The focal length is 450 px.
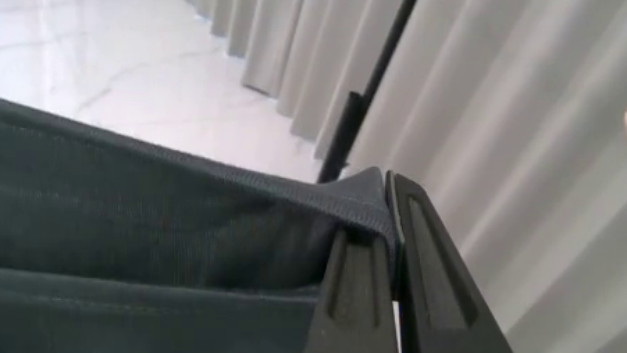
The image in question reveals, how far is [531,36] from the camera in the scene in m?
1.14

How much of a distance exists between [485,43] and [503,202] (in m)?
0.45

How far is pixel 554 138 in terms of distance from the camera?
1.12 meters

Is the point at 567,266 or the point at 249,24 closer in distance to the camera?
the point at 567,266

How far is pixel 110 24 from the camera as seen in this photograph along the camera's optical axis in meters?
2.25

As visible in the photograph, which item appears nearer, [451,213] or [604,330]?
[604,330]

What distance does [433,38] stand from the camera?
54.96 inches

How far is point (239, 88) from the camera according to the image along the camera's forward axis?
2144 millimetres

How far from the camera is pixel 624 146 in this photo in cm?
99.6

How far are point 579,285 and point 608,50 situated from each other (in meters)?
0.59

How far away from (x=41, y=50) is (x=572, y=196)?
6.740 feet

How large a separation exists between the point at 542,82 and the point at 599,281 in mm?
534

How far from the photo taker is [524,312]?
125.8 centimetres

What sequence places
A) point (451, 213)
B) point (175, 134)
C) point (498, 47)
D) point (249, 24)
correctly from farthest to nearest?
point (249, 24), point (175, 134), point (451, 213), point (498, 47)

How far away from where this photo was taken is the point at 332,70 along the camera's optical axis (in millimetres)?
1767

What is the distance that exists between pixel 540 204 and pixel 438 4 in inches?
25.92

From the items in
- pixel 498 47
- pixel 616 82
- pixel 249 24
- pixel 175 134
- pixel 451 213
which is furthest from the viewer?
pixel 249 24

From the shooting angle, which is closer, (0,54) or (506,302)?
(506,302)

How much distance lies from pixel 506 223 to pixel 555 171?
0.21 meters

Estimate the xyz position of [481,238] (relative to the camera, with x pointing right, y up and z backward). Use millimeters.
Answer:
(512, -188, -1329)

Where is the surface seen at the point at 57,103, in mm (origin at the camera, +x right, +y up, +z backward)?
(-934, 265, -1723)

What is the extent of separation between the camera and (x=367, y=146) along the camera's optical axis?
5.595ft

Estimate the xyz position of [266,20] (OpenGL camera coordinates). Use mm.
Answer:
(-201, 674, -2003)
